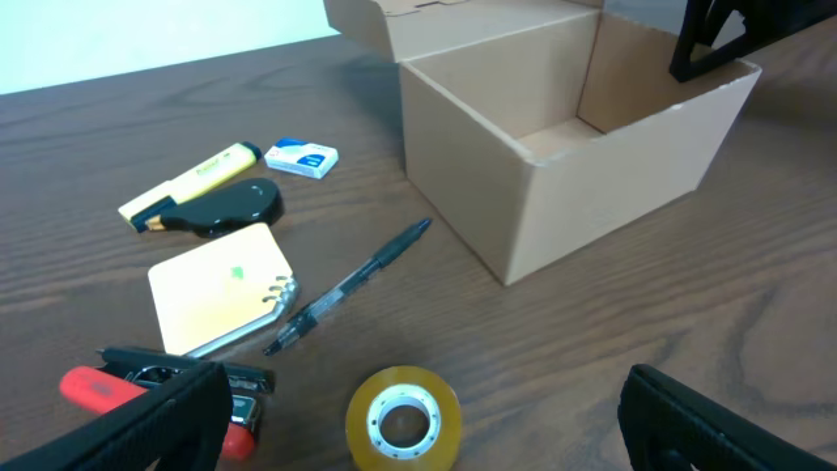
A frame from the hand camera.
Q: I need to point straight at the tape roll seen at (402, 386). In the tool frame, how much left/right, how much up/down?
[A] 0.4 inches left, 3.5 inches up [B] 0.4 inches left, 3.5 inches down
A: [B]
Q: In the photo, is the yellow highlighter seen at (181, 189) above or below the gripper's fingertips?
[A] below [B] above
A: [B]
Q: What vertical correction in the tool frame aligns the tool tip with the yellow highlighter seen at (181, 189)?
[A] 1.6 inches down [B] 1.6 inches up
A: [A]
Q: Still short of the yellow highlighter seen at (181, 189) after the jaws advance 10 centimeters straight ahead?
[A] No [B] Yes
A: [B]
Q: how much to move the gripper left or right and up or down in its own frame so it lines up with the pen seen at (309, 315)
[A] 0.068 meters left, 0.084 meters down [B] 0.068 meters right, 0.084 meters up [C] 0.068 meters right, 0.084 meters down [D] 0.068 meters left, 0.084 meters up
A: [A]
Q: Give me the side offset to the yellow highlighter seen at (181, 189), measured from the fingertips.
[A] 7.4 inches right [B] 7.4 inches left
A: [B]
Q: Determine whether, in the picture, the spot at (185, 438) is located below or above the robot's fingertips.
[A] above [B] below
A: [B]
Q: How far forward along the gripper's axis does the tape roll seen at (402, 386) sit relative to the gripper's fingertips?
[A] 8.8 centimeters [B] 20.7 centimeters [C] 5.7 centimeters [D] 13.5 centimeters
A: [A]
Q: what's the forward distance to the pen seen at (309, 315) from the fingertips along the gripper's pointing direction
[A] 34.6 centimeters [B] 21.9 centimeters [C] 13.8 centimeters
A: [C]
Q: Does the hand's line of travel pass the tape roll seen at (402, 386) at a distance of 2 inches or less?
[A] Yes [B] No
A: [B]
